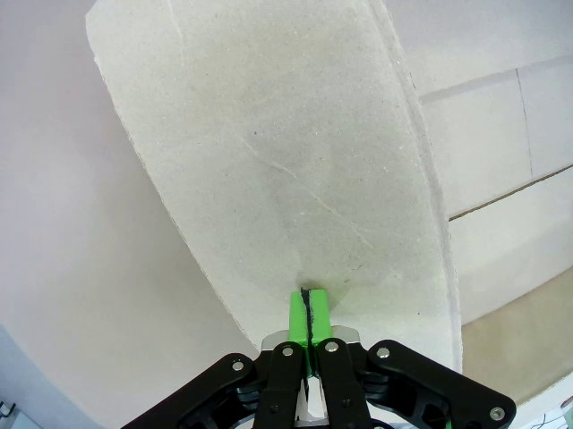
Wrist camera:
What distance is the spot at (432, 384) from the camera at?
3.0in

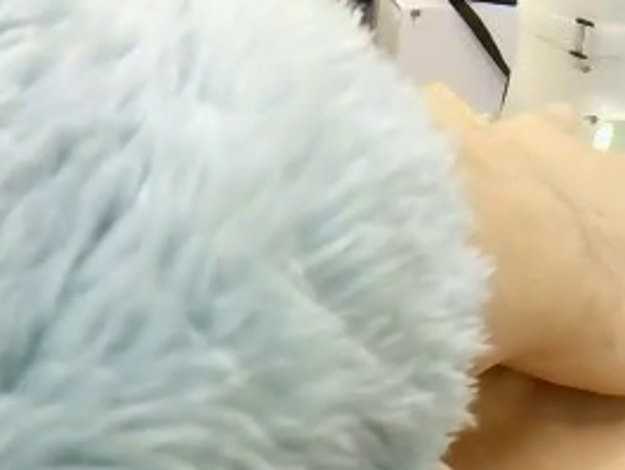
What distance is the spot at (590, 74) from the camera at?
27.2in

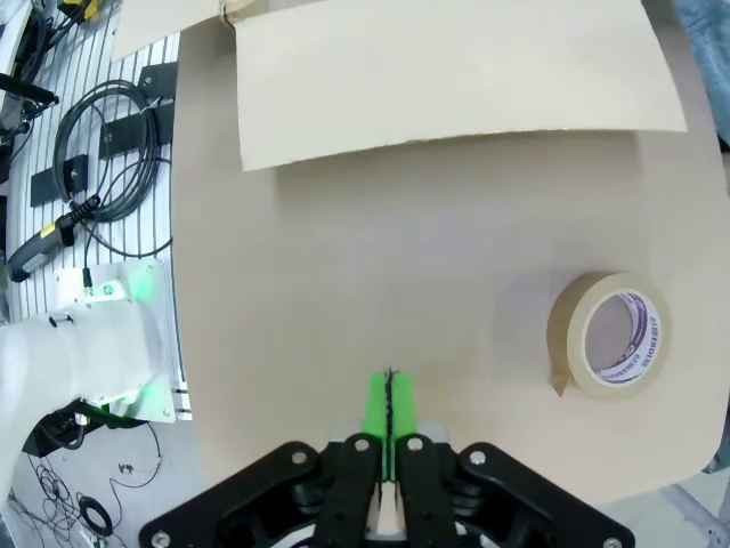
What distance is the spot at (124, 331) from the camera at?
18.3in

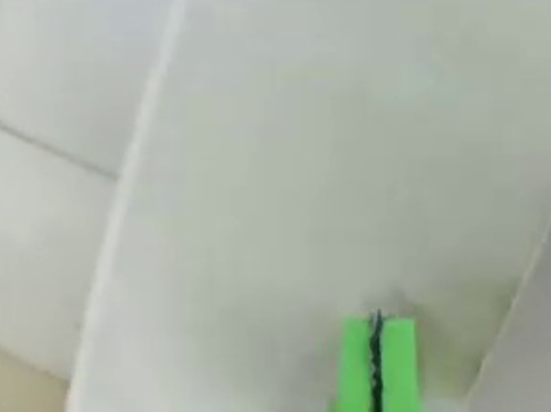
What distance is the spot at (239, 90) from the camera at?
7.9in

